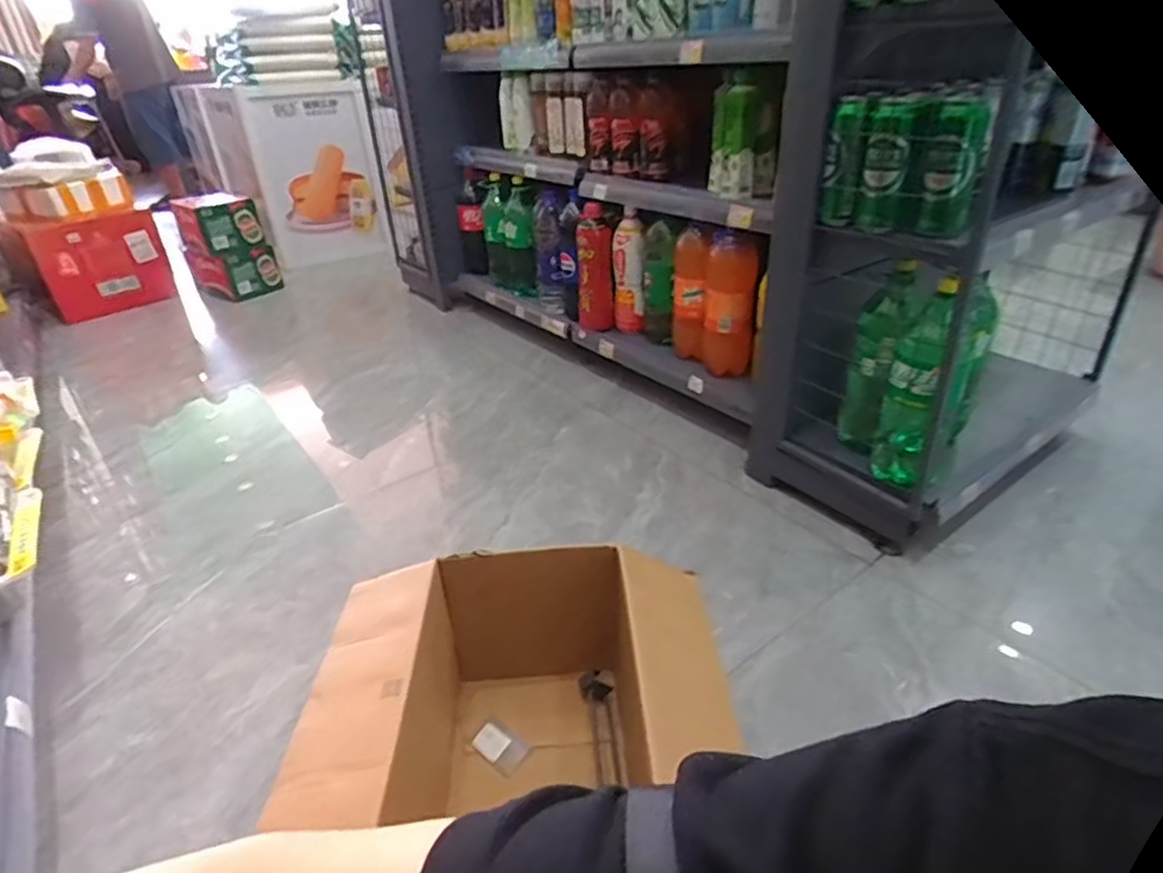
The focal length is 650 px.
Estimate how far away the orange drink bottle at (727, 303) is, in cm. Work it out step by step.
Edges: (736, 231), (721, 377)
Physical span ≈ 32.3 cm
Span in pixels = √((736 - 721)² + (377 - 231)²) = 147 px
Distance from the camera = focal length · physical span / span in pixels = 650 · 32.3 / 147 = 142.8 cm
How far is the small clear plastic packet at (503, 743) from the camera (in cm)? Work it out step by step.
Edges: (478, 730), (520, 763)
Physical span ≈ 6.8 cm
Span in pixels = √((520 - 478)² + (763 - 730)²) = 53 px
Distance from the camera = focal length · physical span / span in pixels = 650 · 6.8 / 53 = 83.4 cm
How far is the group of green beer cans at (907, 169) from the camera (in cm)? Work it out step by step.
Edges: (824, 158), (986, 158)
Physical span ≈ 23.2 cm
Span in pixels = 986 - 824 = 162 px
Distance from the camera = focal length · physical span / span in pixels = 650 · 23.2 / 162 = 93.1 cm
